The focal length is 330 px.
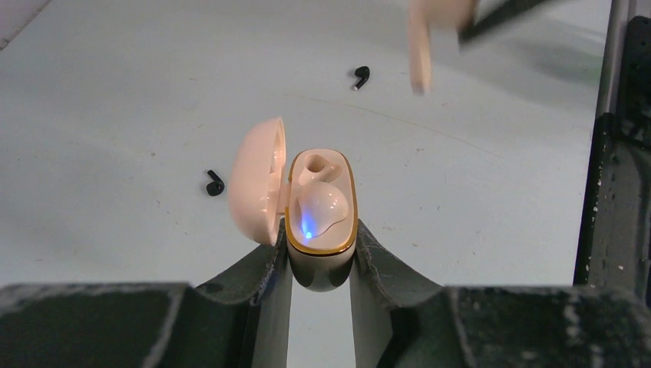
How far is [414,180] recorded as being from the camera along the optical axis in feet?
1.173

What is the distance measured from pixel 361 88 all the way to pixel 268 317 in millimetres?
355

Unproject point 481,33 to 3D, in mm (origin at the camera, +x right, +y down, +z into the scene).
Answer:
(41, -40, 87)

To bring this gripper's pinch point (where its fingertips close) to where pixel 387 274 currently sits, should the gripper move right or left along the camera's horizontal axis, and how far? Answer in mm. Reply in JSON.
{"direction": "right", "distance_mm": 17}

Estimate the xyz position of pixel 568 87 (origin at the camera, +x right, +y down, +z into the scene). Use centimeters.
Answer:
(30.2, -12.2, 41.0)

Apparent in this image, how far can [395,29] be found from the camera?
43.4 centimetres

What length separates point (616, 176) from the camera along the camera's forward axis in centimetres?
36.1

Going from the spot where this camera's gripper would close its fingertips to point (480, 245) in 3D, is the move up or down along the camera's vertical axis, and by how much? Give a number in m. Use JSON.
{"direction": "down", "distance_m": 0.043}

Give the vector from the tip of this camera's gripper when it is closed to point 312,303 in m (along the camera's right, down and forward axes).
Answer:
(-0.013, 0.093, 0.161)

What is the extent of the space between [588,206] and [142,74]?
20.96 inches

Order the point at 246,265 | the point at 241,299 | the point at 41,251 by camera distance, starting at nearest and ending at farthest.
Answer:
the point at 241,299, the point at 246,265, the point at 41,251

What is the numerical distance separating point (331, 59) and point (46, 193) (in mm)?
349

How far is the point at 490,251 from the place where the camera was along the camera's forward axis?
0.332m

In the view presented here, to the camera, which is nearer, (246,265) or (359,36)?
(246,265)

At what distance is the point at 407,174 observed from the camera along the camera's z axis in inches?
14.16

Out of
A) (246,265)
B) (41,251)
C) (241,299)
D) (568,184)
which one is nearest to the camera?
(241,299)

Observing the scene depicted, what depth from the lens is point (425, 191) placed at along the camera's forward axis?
1.159 ft

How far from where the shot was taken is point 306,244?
9.6cm

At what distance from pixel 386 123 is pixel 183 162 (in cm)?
23.1

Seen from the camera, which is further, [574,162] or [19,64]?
[19,64]

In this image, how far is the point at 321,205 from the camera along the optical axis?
3.90 inches

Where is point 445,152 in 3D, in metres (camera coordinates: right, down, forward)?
(0.132, -0.036, 0.371)

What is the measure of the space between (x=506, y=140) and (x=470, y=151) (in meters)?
0.046

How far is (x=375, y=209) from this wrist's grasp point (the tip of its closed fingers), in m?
0.202

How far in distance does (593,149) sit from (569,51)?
143 mm

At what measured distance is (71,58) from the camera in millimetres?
404

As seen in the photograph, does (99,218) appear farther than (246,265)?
Yes
